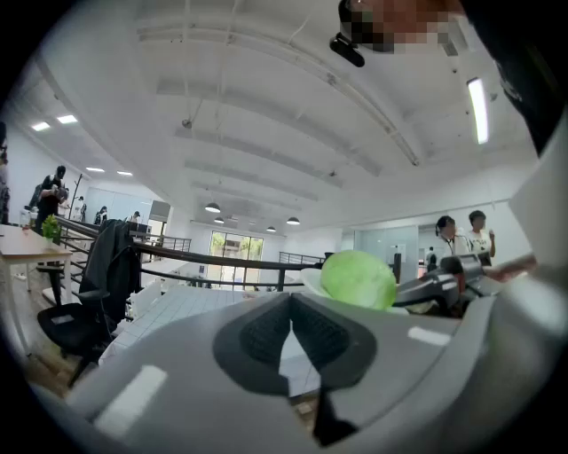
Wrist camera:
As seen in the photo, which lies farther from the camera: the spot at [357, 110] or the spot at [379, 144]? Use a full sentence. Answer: Of the spot at [357, 110] and the spot at [379, 144], the one with the larger depth is the spot at [379, 144].
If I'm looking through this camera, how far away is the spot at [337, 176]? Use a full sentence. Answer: The camera sees the spot at [337, 176] at a depth of 4.06 m.
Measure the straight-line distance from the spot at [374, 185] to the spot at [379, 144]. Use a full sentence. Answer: The distance separating the spot at [374, 185] and the spot at [379, 144] is roughly 1.73 m.
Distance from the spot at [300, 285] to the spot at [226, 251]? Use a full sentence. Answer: From the spot at [226, 251] to the spot at [300, 285] it is 5.96 m.
